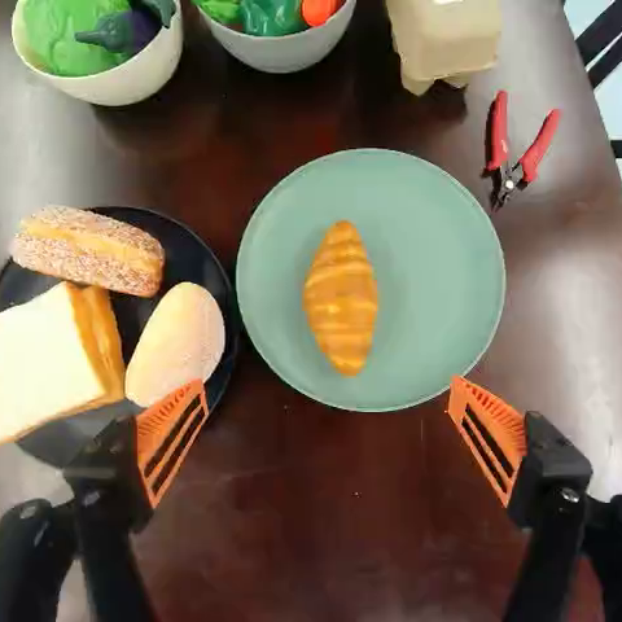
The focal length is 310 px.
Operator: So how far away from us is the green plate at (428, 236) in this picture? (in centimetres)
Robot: 31.4cm.
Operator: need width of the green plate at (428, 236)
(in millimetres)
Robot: 259mm.
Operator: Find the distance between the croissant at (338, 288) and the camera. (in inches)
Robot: 10.5in.
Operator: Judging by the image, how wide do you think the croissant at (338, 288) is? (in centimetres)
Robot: 6.5cm.
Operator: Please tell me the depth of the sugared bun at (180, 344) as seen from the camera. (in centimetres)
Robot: 25.6cm.
